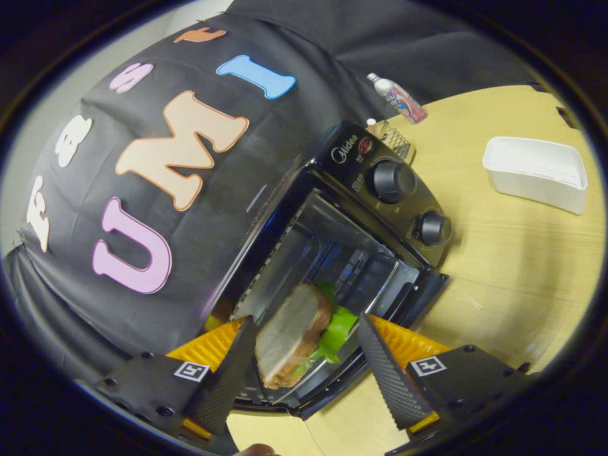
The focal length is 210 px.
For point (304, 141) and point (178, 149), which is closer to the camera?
point (178, 149)

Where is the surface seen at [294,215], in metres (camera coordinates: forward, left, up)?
(0.126, 0.006, 0.009)

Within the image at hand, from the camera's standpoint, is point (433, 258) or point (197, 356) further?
point (433, 258)

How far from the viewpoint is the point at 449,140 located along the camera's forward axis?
295 millimetres

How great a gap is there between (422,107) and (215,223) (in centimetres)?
75.5

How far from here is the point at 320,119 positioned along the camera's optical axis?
63.3 cm

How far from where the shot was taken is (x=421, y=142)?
1.206 ft

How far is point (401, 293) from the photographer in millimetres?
171

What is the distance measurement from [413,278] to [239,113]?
2.157 ft

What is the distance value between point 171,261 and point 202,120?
48.7 centimetres

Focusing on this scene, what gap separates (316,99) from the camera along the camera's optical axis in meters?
0.618

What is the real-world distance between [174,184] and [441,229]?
1.974 feet

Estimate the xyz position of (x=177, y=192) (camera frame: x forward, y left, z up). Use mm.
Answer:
(495, 351, 116)

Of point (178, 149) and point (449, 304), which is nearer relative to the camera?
point (449, 304)

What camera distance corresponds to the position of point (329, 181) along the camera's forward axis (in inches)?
4.95

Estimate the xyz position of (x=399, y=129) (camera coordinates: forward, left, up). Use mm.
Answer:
(494, -274, 332)

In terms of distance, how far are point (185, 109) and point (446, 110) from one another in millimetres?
740

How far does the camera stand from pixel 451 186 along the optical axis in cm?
23.9

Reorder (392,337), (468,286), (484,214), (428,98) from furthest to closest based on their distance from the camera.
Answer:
(428,98), (484,214), (468,286), (392,337)

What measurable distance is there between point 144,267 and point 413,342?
26.00 inches

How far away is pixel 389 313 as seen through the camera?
166 millimetres

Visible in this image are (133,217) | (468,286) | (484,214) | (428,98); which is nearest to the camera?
(468,286)

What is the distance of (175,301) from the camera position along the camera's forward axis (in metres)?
0.514
